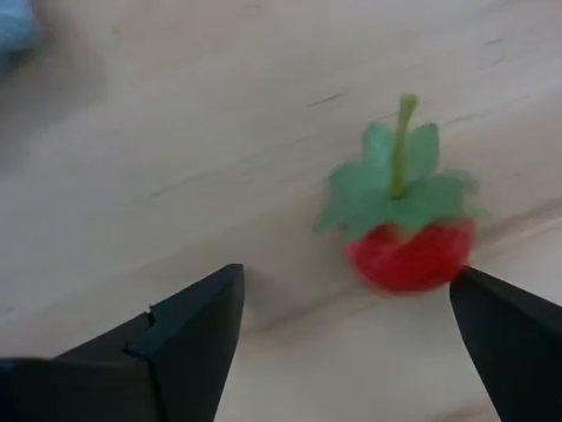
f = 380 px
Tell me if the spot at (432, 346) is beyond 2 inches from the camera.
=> yes
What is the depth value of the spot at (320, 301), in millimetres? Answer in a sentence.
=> From the viewpoint of this photo, the spot at (320, 301) is 115 millimetres away.
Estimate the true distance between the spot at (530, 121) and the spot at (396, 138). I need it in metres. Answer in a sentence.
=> The actual distance between the spot at (530, 121) and the spot at (396, 138) is close to 0.042 metres.
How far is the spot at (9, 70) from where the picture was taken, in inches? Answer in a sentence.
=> From the lens, the spot at (9, 70) is about 4.0 inches away.
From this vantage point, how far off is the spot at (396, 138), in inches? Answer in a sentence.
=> The camera sees the spot at (396, 138) at a depth of 3.7 inches.
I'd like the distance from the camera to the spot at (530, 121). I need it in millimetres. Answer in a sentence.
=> The range from the camera to the spot at (530, 121) is 100 millimetres.
